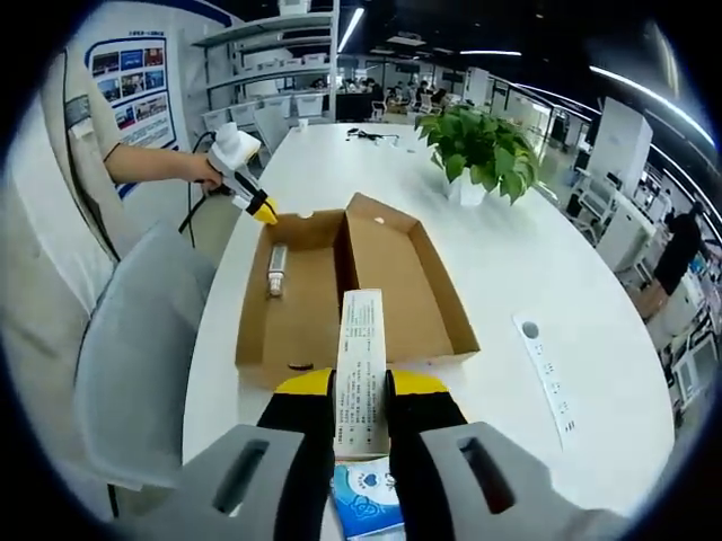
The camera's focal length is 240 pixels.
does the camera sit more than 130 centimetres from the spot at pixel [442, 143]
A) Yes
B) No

B)

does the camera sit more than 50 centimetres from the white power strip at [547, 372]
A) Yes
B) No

B)

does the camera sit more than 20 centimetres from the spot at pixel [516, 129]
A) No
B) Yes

B)

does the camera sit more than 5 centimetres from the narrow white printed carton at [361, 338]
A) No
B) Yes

B)

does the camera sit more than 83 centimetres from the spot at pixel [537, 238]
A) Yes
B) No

B)

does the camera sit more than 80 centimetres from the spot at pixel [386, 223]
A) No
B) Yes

A)

